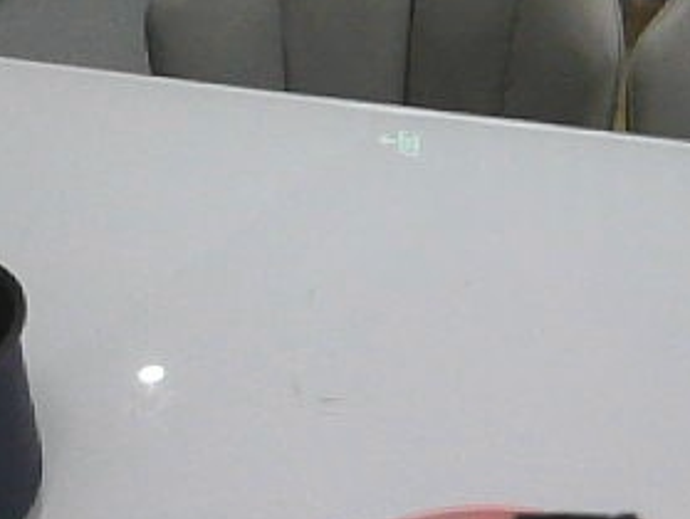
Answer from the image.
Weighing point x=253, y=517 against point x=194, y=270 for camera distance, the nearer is point x=253, y=517.
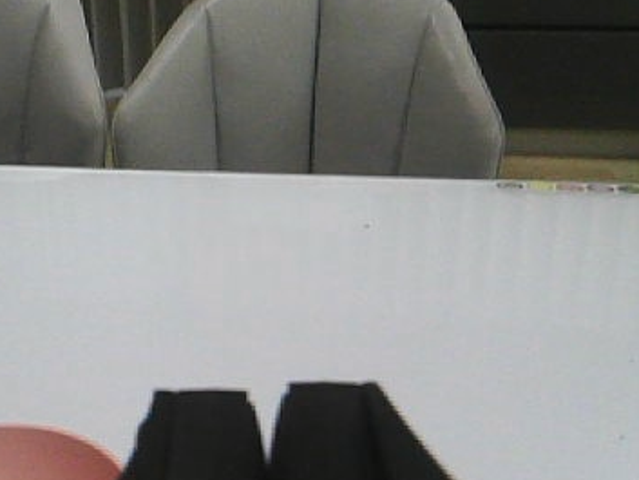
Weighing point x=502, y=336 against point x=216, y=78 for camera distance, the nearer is point x=502, y=336.
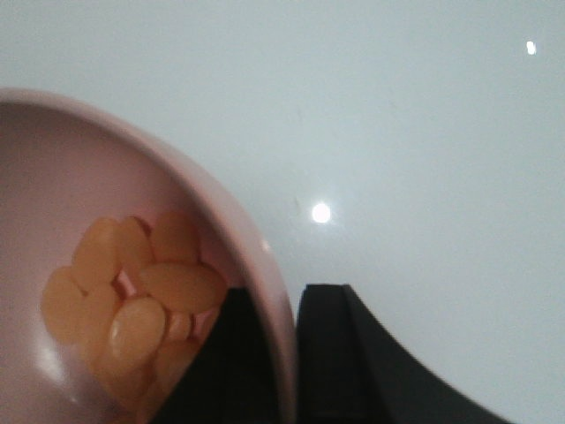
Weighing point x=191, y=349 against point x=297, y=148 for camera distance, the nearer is point x=191, y=349.
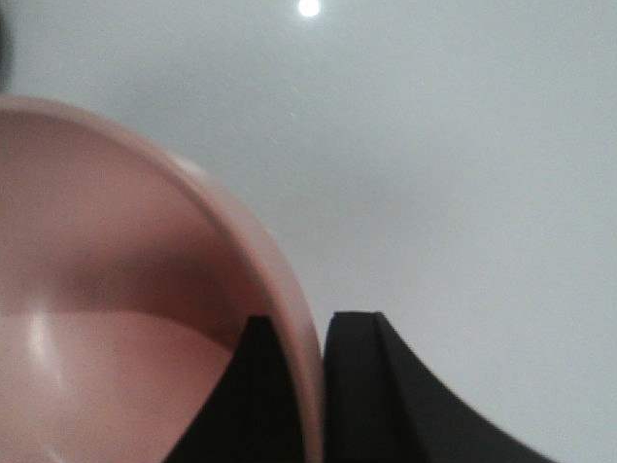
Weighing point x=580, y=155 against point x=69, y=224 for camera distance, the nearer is point x=69, y=224.
